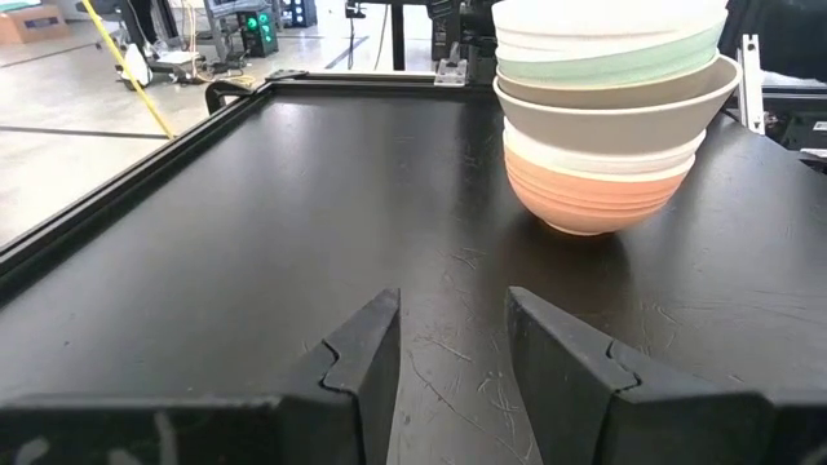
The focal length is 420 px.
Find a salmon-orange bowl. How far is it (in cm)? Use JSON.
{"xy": [589, 204], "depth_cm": 28.5}
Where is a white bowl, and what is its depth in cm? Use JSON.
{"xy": [650, 163], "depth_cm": 25.6}
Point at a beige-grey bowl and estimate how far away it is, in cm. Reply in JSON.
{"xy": [644, 129], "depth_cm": 23.6}
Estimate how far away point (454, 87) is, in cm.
69.8
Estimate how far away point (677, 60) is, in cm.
23.2
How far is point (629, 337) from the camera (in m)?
0.276
